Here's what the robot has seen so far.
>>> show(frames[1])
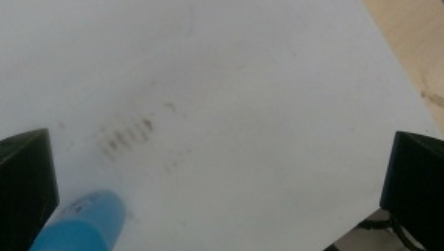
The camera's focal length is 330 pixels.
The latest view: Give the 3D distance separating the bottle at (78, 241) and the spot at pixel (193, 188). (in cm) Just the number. 18.8
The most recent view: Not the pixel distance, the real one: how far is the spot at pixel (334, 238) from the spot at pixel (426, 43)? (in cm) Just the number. 28.4
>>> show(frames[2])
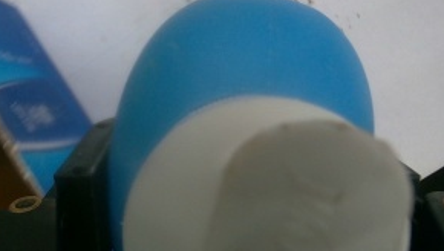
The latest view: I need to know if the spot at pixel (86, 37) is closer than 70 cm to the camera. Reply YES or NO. YES
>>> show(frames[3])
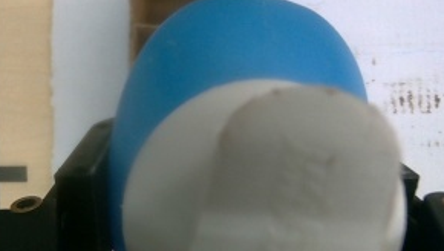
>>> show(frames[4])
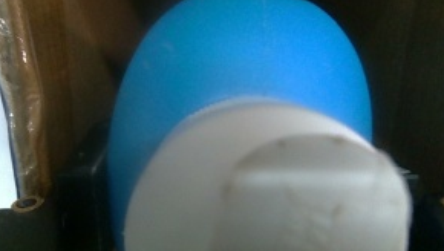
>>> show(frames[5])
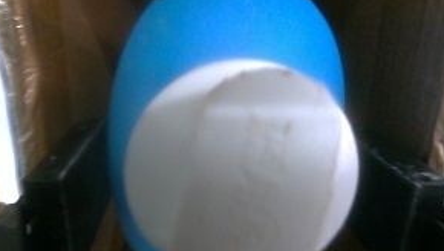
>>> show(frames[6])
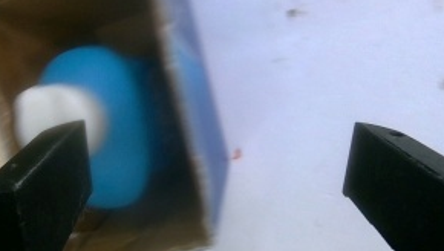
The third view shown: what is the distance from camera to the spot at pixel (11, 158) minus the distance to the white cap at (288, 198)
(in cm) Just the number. 34.5
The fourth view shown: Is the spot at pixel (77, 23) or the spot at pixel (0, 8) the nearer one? spot at pixel (0, 8)
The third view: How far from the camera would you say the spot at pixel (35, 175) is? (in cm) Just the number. 41.0
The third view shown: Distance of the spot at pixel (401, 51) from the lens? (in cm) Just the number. 44.1
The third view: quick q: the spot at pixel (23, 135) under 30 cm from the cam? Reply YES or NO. NO
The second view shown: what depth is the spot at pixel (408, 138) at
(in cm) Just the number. 37.5
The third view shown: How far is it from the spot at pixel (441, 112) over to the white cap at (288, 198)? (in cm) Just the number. 47.1
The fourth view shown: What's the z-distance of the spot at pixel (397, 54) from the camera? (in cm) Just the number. 9.9
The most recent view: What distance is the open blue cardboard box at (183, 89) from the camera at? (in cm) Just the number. 15.5
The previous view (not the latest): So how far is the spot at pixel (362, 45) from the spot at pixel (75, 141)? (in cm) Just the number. 9.4
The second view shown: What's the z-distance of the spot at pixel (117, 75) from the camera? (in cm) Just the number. 33.3
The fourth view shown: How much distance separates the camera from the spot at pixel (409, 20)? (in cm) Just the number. 9.9
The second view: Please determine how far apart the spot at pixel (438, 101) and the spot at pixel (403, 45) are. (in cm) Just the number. 7.2
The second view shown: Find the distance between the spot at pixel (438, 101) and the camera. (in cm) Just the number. 37.3
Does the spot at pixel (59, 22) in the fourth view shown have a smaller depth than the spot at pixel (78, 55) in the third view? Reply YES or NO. YES
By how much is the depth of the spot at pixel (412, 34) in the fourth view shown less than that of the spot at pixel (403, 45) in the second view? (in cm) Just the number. 26.4
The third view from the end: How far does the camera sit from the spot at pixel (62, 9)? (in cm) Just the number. 8.2
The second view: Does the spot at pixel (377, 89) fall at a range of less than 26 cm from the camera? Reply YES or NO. NO
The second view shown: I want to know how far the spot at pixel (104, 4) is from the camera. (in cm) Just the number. 32.3
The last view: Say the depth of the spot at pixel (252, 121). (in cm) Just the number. 31.6
